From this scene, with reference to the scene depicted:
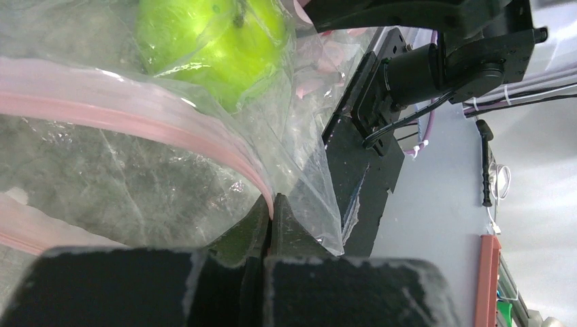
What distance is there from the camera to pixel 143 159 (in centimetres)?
16.7

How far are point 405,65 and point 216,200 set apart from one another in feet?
0.88

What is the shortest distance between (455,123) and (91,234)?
614 millimetres

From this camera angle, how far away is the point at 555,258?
1064mm

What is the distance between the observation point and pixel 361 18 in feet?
0.55

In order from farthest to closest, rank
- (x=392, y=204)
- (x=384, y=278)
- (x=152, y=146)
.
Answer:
1. (x=392, y=204)
2. (x=152, y=146)
3. (x=384, y=278)

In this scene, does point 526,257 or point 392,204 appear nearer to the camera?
point 392,204

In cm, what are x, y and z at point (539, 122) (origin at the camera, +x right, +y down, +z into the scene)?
(68.4, -11.7, 78.7)

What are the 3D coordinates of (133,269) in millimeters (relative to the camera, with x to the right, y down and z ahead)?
(-17, 12, 33)

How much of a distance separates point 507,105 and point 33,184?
0.72 meters

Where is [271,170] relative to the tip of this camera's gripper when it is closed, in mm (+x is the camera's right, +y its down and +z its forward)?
(-7, -13, 87)

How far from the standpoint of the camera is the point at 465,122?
2.040 feet

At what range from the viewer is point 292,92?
0.27 m

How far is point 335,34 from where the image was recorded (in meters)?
0.32

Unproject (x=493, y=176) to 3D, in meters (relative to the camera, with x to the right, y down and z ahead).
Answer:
(0.474, 0.025, 0.670)

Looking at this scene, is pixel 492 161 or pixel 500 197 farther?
pixel 492 161

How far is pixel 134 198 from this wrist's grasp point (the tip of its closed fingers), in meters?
0.08

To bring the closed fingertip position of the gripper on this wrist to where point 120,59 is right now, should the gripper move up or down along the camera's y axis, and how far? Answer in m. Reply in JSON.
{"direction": "up", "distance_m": 0.077}

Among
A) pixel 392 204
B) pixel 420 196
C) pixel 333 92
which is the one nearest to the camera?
pixel 333 92

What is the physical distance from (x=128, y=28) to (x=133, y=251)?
0.18 meters

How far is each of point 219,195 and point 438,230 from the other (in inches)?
14.88

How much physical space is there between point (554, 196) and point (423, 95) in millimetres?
927

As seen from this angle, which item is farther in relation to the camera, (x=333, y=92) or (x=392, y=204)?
(x=392, y=204)

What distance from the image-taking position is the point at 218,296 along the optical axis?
0.04 metres

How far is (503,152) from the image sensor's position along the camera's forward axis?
2.867 ft

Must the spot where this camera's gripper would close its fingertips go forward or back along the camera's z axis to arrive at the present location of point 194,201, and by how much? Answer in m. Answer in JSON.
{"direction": "forward", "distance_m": 0.035}

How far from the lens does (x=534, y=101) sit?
54.9 cm
